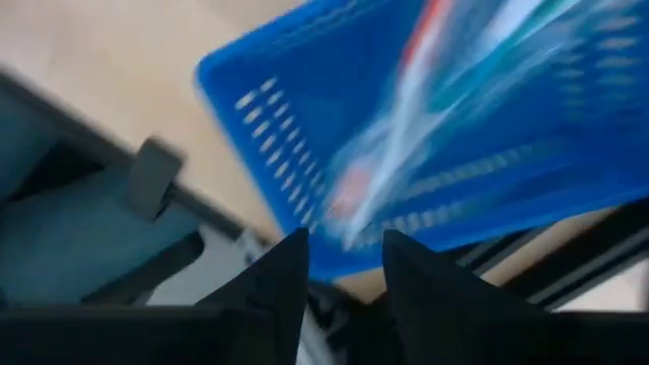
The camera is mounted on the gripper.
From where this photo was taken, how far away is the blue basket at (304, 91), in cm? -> About 17.1 cm from the camera.
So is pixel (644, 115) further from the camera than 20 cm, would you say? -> No.
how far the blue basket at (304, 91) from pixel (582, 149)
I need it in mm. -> My estimate is 133 mm.
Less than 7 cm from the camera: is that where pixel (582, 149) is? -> No.
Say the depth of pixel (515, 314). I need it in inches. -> Looks like 2.1 in.
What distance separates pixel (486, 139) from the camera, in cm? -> Looks like 16.8 cm.
